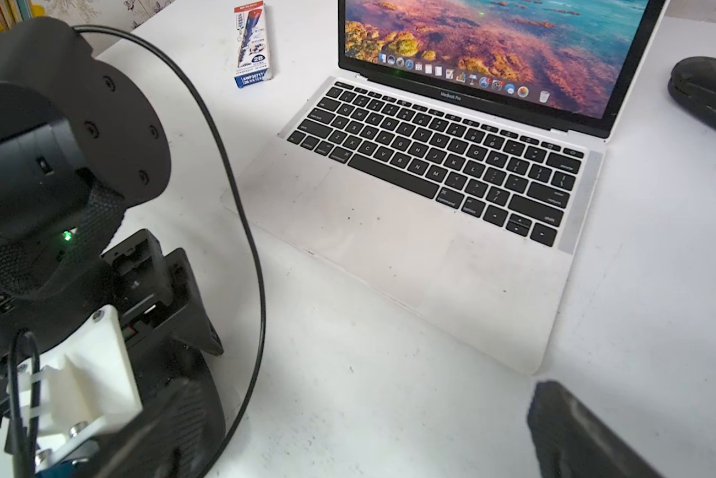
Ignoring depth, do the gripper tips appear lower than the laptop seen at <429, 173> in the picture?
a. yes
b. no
a.
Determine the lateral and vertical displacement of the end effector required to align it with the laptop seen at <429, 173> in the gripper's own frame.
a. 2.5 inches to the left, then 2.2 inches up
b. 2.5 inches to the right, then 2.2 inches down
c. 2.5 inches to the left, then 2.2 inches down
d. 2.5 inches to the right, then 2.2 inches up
b.
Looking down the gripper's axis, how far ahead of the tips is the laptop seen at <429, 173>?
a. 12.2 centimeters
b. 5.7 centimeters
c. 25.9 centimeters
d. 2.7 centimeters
c.
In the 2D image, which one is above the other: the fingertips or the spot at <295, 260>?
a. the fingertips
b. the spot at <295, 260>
b.
